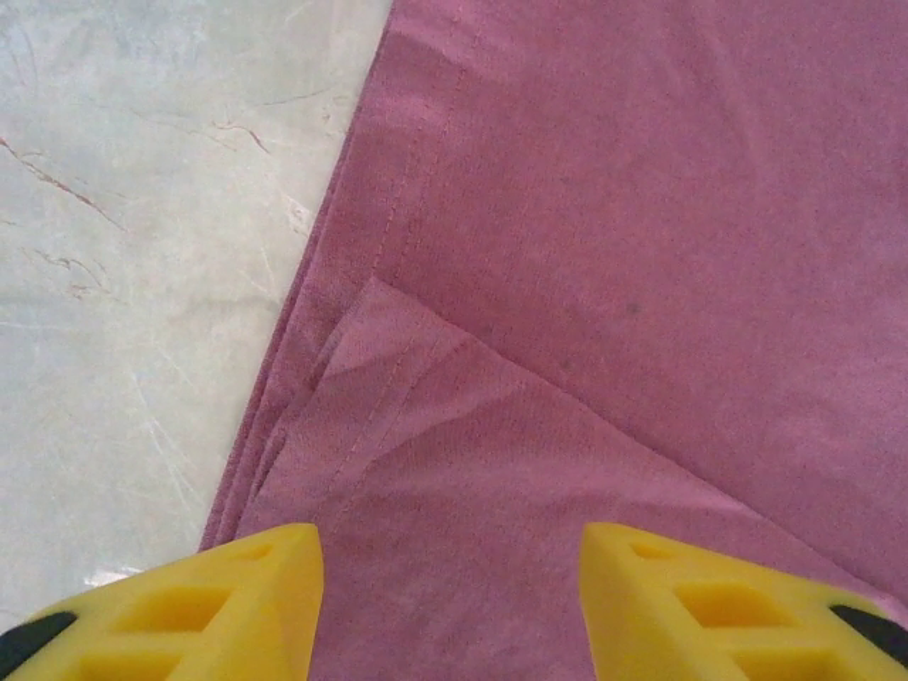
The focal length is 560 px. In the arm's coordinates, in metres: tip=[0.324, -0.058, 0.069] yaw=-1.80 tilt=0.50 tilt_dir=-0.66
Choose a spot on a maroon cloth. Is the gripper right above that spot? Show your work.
Maroon cloth: pixel (644, 199)
Going straight down, the gripper lands at: (404, 481)
Gap right in the image ≈ 0.066 m
Gap up in the image ≈ 0.074 m
Image right, in the arm's axes = (cos(yaw), sin(yaw)) = (cos(-1.80), sin(-1.80)) = (-0.227, -0.974)
Image up, in the arm's axes = (-sin(yaw), cos(yaw)) = (0.974, -0.227)
Move = gap right × image right + gap up × image up = 0.066 × (-0.227, -0.974) + 0.074 × (0.974, -0.227) = (0.057, -0.081) m
Goal = tip + move = (0.324, -0.058) + (0.057, -0.081) = (0.381, -0.139) m
Length of the move = √(0.057² + (-0.081)²) = 0.099 m
Lined up (within 0.02 m)? 0.099 ≥ 0.02, so no
